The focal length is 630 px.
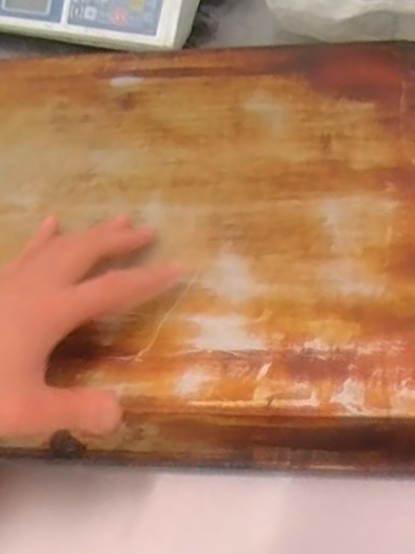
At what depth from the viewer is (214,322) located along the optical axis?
41.7cm

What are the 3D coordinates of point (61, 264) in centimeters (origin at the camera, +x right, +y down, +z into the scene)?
(-9.8, -0.8, 42.3)

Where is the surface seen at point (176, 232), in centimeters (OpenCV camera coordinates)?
(-2.2, -3.2, 46.0)

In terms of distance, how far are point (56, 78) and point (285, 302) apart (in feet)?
1.072

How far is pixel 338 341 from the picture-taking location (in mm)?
400

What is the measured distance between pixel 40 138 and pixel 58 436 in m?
0.257

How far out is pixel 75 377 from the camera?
400mm

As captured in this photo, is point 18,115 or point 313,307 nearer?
point 313,307

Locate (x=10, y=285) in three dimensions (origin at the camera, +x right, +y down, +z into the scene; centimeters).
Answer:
(-13.3, 0.5, 42.6)

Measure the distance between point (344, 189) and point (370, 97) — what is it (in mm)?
111

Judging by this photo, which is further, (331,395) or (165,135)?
(165,135)

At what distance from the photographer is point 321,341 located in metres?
0.401

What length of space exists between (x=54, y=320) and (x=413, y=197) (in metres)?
0.268

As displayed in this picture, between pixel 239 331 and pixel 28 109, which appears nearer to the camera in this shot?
pixel 239 331

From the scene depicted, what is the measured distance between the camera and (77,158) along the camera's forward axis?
0.522m

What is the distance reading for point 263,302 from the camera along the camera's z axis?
0.421 meters

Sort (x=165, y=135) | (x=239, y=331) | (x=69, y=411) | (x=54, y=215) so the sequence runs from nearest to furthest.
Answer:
(x=69, y=411) < (x=239, y=331) < (x=54, y=215) < (x=165, y=135)

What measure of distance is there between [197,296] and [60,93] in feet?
0.873

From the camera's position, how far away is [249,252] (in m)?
0.444

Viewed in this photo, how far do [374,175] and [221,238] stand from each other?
0.422ft

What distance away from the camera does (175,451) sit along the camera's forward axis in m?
0.410

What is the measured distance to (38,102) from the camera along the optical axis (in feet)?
1.859

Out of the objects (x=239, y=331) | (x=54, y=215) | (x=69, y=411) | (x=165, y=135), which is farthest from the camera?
(x=165, y=135)
